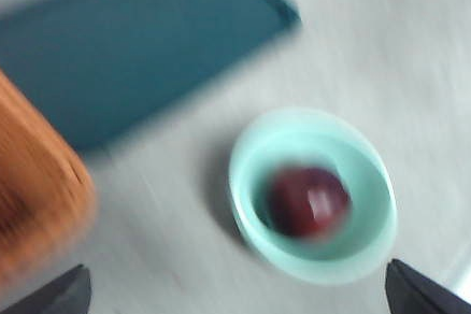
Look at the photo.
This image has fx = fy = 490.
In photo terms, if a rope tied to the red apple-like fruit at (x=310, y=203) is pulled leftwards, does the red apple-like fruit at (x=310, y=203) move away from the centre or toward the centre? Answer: toward the centre
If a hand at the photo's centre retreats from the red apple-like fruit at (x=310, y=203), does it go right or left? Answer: left
